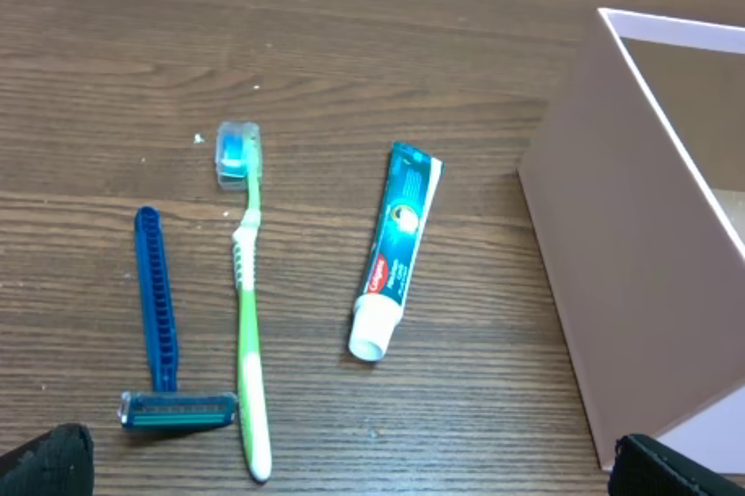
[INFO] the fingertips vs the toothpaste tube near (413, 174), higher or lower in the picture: Lower
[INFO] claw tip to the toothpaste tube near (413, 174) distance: 9 in
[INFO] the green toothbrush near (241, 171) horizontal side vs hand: Left
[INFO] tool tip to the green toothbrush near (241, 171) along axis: 8 in
